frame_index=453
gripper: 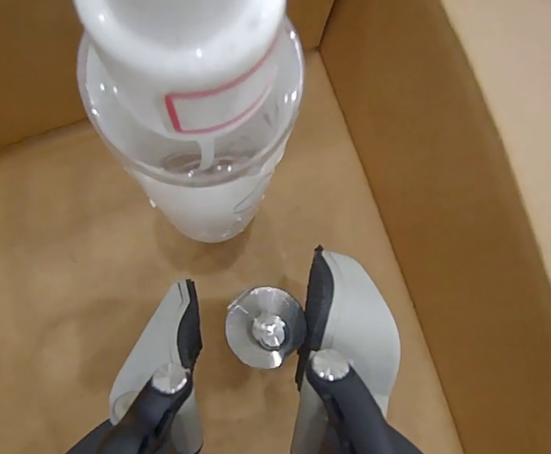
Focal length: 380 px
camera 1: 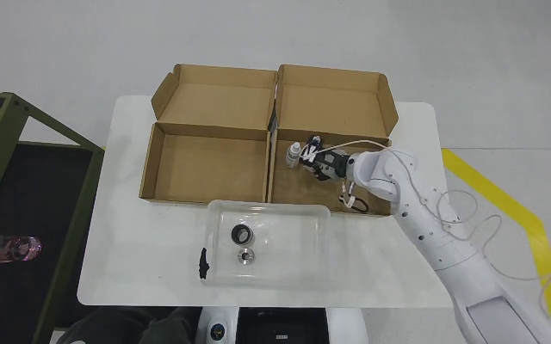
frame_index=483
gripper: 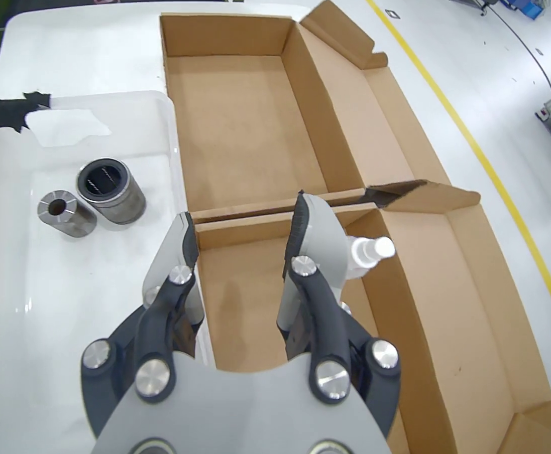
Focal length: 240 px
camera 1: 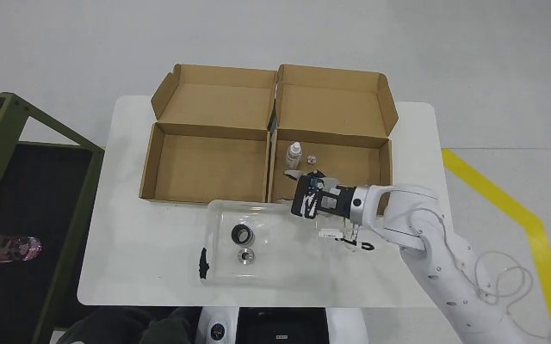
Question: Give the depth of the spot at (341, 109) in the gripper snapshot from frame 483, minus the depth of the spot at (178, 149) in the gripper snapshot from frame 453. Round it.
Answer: 27 centimeters

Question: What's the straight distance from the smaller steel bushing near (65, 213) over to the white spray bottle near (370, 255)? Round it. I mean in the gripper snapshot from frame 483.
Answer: 29 centimeters

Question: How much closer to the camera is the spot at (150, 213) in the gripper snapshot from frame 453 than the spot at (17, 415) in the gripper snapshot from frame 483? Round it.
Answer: 4 centimeters

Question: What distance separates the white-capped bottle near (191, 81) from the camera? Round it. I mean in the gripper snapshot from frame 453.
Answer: 5 centimeters

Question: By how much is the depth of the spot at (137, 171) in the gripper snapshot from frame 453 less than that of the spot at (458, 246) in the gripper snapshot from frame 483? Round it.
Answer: 33 centimeters

